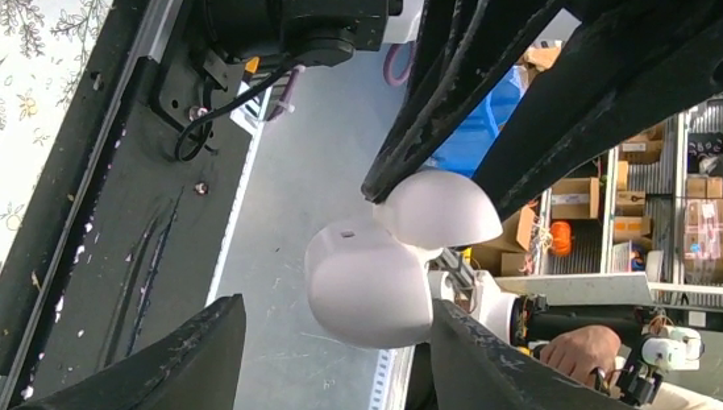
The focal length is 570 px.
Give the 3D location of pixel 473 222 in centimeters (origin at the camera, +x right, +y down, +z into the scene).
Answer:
(2.4, 0.4, 12.5)

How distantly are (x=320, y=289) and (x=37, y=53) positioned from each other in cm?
27.2

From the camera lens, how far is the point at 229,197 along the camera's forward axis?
0.45 m

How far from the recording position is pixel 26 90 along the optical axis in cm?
30.7

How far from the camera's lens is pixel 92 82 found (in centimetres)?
34.8

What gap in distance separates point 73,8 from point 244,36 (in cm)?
11.5

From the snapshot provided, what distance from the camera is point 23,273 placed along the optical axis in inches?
12.11

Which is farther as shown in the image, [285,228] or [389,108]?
[389,108]

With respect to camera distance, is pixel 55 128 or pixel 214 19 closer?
pixel 55 128

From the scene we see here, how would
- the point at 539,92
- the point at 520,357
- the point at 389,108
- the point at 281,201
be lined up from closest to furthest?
the point at 520,357
the point at 539,92
the point at 281,201
the point at 389,108

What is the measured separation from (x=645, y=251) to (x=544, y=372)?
160.52 inches

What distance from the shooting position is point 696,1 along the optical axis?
11.8 cm

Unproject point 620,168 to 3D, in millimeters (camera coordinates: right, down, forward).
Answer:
(1808, -254, 4020)

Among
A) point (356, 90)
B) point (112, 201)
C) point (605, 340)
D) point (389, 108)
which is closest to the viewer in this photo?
point (112, 201)

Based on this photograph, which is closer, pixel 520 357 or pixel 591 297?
pixel 520 357

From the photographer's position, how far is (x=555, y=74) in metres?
0.16

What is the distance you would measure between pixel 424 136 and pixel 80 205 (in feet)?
0.91

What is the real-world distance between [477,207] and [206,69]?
0.33 m

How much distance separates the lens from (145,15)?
387 millimetres

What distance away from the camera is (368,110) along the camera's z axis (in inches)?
26.82

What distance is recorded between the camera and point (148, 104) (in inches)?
14.99

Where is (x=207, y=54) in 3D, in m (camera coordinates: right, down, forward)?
(-0.113, -0.109, 0.416)

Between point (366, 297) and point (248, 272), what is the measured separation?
37.0 centimetres
